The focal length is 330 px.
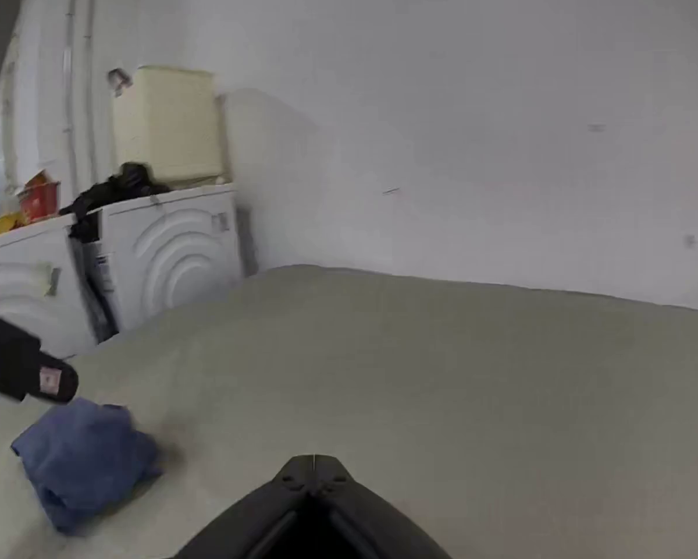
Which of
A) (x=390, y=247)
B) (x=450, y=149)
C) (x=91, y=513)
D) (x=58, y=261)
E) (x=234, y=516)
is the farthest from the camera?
(x=390, y=247)

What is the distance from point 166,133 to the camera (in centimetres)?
103.7

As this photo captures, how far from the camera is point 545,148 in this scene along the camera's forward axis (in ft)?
2.630

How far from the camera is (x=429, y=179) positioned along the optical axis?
0.979m

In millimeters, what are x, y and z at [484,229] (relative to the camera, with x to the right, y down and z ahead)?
(409, -155, 947)

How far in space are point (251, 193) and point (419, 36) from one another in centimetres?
86.0

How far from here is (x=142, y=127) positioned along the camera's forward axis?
935 millimetres

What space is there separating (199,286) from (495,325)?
0.979m

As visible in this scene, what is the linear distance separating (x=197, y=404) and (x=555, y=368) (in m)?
0.575

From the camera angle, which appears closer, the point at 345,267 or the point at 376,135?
the point at 376,135

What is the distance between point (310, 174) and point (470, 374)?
0.905 meters

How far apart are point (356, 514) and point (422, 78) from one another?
1091 millimetres

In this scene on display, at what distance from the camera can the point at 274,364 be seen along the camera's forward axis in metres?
0.553

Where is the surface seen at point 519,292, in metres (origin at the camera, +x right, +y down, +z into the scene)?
(0.483, 0.028, 0.864)

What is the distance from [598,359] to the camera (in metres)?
0.474

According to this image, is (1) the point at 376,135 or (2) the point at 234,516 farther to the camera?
(1) the point at 376,135

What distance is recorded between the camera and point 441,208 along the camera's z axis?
0.989m

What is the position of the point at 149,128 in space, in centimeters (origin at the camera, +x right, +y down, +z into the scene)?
(-69.6, -56.1, 96.7)

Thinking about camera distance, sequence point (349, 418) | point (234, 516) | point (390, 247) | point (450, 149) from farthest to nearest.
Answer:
point (390, 247) > point (450, 149) > point (349, 418) > point (234, 516)

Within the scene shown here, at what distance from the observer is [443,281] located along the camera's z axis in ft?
3.303

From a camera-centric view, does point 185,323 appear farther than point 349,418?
Yes

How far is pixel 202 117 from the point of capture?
1183mm

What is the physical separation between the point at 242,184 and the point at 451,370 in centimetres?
112.9
